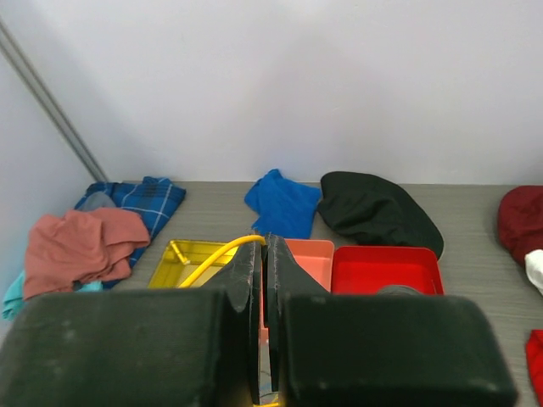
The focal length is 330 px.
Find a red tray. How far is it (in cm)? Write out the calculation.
Pixel: (362, 269)
Edges: (333, 269), (439, 270)
Apparent size = sqrt((439 - 333)^2 + (270 - 269)^2) = 106 px
Real size ≈ 19.2 cm
Depth = focal length * real size / apparent size = 330 * 19.2 / 106 = 59.8 cm
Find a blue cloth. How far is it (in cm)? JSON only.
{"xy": [285, 203], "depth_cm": 76.1}
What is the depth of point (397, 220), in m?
0.674
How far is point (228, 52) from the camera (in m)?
0.643
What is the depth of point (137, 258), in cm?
75.9
